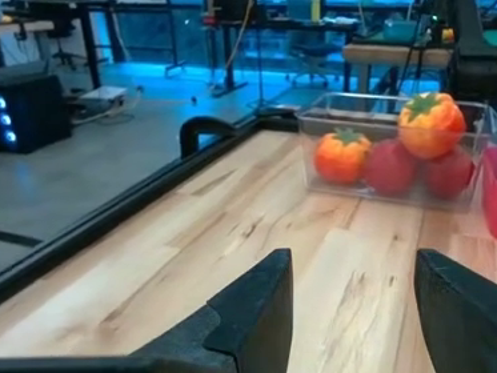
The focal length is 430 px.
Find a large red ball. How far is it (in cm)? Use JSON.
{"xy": [392, 164], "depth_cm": 51.6}
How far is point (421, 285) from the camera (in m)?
0.10
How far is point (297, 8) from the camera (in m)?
4.04
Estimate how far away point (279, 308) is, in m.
0.08
